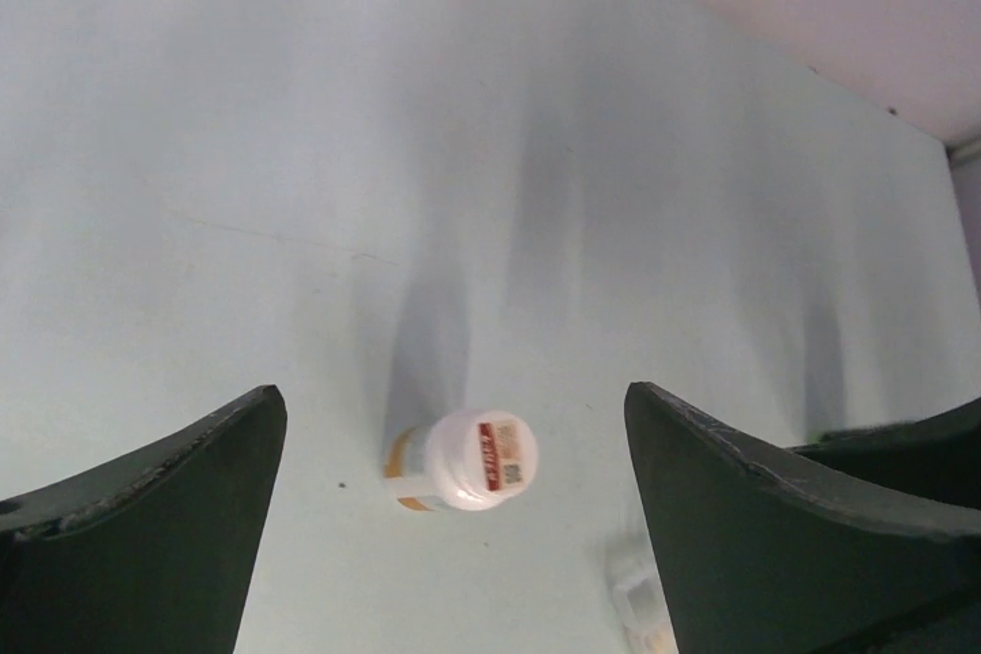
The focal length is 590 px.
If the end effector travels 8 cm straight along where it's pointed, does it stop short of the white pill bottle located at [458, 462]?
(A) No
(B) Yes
A
